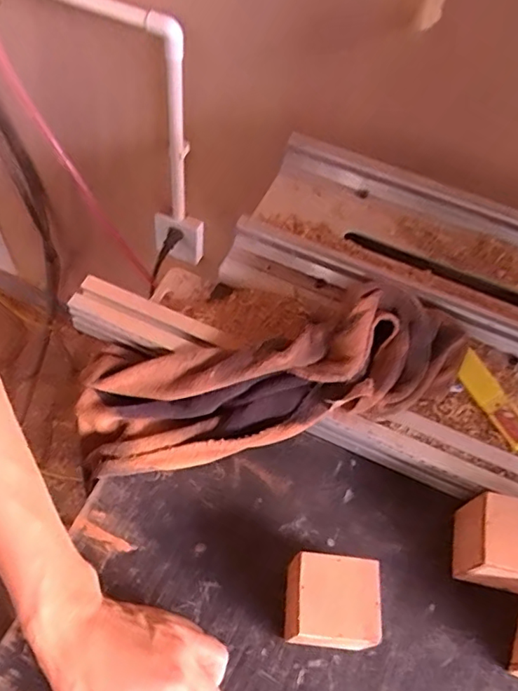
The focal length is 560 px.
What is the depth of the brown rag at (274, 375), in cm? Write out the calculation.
Edge pixels: (77, 430), (464, 333)
Actual span ≈ 36.3 cm
Span in the image = √((464 - 77)² + (430 - 333)²) = 399 px
Distance from the camera = focal length · actual span / span in the image = 560 · 36.3 / 399 = 50.9 cm
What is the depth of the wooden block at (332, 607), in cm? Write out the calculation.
Edge pixels: (332, 554), (332, 649)
Actual span ≈ 7.4 cm
Span in the image = 649 - 554 = 95 px
Distance from the camera = focal length · actual span / span in the image = 560 · 7.4 / 95 = 43.6 cm
